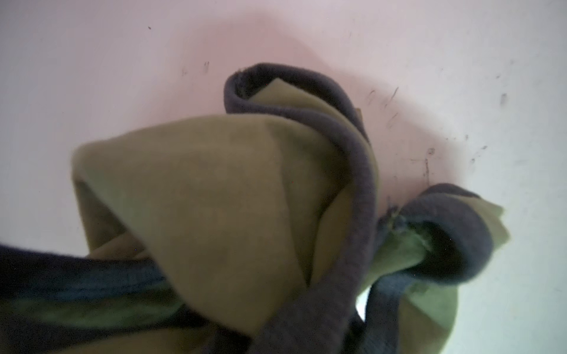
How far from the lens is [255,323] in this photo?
0.187 ft

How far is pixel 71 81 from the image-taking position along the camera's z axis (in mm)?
121

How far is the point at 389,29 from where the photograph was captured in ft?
0.340

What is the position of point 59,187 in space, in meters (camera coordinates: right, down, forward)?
(-0.149, 0.009, 0.131)

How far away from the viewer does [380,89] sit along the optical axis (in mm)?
107

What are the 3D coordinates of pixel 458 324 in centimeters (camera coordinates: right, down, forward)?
(10.6, 8.6, 12.1)

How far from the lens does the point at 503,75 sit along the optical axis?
0.102 metres

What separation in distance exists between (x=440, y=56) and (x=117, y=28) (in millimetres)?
181

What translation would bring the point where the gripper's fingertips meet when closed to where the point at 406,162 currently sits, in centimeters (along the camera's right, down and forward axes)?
(6.9, -5.7, 1.7)

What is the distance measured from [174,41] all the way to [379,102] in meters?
0.120

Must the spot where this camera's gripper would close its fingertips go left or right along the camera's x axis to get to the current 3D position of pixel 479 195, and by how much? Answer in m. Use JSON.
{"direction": "right", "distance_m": 0.109}

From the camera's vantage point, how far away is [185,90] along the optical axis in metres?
0.116

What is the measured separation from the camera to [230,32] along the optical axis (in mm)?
110

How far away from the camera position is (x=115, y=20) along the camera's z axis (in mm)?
115

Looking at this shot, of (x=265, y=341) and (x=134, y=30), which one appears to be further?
(x=134, y=30)

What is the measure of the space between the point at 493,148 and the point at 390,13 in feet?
0.287

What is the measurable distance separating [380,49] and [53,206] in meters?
0.225

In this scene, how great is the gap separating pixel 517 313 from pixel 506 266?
0.097 ft

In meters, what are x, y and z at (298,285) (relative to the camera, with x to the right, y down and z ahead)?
(0.004, 0.033, 0.062)

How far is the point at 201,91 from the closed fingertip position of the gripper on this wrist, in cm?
11.0

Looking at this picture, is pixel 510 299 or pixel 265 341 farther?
pixel 510 299

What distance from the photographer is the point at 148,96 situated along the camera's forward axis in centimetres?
11.9

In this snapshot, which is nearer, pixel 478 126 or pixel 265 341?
pixel 265 341

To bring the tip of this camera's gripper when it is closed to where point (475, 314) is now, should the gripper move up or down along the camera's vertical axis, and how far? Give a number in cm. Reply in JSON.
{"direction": "down", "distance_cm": 2.9}

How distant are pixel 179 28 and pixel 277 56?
5.9 centimetres
